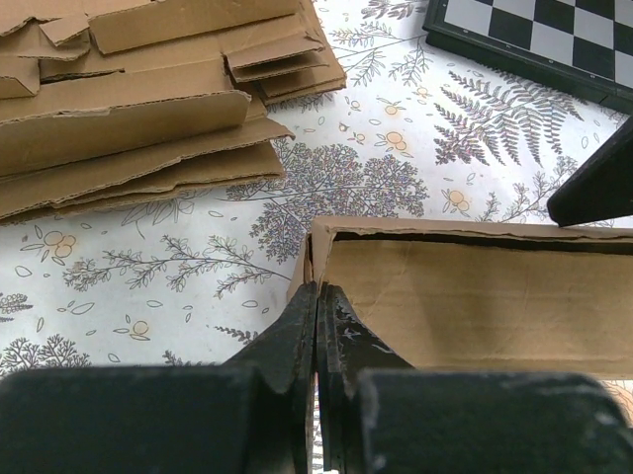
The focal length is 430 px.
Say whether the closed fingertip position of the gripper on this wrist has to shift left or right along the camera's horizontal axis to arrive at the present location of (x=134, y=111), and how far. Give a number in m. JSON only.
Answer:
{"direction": "left", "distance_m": 0.080}

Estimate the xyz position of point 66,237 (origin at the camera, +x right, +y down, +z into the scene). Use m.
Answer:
(-0.140, 0.000, 0.240)

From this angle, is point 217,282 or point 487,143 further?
point 487,143

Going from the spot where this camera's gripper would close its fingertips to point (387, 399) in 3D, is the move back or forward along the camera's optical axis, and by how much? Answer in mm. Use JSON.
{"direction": "back", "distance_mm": 118}

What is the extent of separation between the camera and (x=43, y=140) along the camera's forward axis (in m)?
0.19

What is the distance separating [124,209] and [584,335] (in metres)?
0.24

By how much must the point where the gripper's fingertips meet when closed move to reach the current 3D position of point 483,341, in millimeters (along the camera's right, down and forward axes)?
(60, 19, 7)

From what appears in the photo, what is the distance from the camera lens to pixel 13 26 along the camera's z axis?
0.810 ft

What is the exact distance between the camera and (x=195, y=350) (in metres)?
0.23

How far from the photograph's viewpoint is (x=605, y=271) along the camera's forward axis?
0.17 meters

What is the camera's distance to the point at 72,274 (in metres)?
0.23

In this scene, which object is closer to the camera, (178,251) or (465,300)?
(465,300)

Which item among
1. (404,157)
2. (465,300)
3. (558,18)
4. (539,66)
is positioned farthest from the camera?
(558,18)

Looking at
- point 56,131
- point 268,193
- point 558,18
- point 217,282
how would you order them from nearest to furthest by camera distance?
point 56,131 < point 217,282 < point 268,193 < point 558,18

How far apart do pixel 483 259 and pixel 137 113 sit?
0.514ft

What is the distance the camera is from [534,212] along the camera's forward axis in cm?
29.1

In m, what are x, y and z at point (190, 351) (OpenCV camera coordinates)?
(-0.067, 0.061, 0.226)

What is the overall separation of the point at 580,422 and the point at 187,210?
0.25 meters

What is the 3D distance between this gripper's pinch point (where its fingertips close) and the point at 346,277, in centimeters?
1.3

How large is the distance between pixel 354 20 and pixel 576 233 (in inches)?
10.11

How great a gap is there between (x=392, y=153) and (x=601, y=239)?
156 mm

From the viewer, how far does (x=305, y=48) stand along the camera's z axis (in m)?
0.24

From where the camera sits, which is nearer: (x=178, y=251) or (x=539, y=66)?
(x=178, y=251)

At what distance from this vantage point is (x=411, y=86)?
32.0 centimetres

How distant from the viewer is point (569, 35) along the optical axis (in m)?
0.34

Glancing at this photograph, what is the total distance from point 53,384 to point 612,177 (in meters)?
0.17

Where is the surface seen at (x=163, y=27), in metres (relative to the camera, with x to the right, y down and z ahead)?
(-0.093, -0.127, 0.260)
